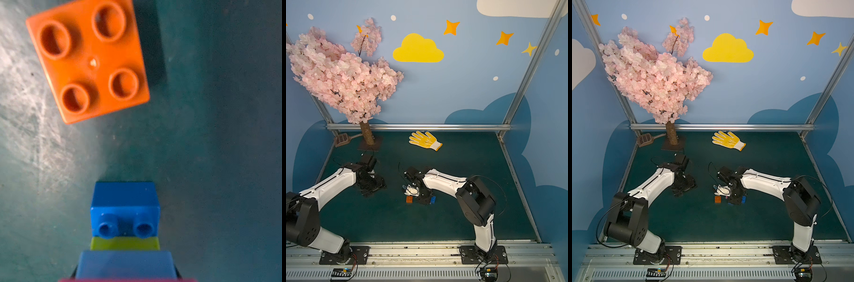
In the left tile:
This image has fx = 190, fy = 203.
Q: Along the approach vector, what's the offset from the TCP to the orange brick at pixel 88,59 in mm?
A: 10 millimeters forward.
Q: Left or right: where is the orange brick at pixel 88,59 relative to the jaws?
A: Should be left.
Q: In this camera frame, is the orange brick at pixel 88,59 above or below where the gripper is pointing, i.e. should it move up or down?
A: Up.
